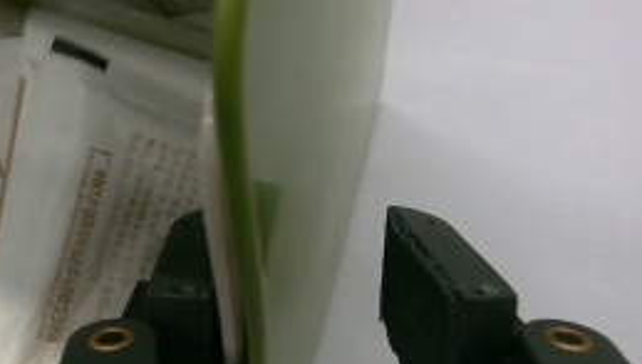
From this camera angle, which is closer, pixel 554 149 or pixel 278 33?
pixel 278 33

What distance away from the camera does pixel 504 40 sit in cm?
23.3

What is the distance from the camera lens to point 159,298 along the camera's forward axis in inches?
2.61

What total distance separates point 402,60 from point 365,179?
0.210ft

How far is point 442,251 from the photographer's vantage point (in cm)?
8.6

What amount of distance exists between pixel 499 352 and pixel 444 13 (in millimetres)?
198

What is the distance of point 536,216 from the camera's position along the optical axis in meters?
0.18

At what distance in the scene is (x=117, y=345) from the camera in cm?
6.4

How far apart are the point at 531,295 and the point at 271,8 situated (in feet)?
0.46

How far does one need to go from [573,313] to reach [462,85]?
9.6cm

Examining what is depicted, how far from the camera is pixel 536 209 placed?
17.9cm

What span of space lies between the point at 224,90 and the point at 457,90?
0.18m

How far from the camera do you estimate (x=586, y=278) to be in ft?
0.54

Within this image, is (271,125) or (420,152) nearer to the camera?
(271,125)

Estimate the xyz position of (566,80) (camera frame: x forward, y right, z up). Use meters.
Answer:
(0.217, 0.092, 0.038)

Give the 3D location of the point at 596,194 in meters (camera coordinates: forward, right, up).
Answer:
(0.183, 0.087, -0.004)

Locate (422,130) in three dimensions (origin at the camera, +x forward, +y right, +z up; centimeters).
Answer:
(20.1, 3.6, 1.8)

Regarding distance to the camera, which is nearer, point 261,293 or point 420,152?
point 261,293

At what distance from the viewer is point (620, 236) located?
172 mm

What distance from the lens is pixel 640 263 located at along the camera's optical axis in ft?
0.55

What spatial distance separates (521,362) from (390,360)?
0.08 m
